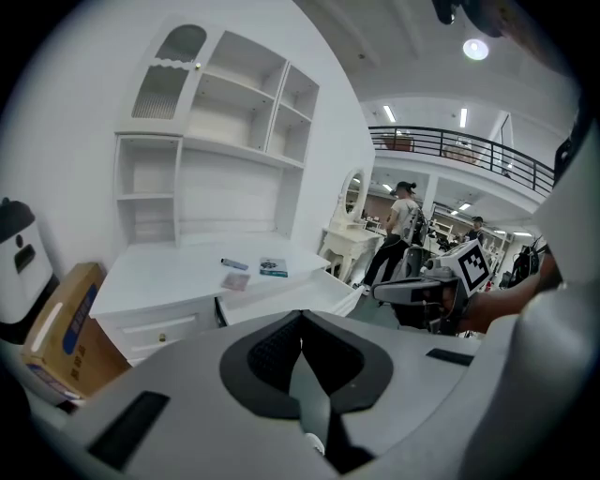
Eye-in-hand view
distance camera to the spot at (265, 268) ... 0.592 m
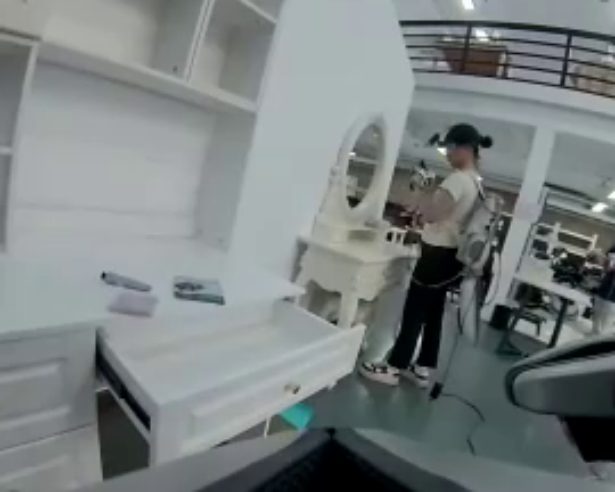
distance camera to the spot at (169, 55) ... 0.958 m
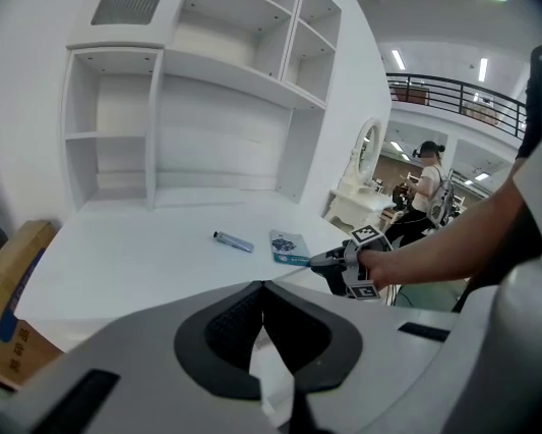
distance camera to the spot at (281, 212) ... 0.690 m
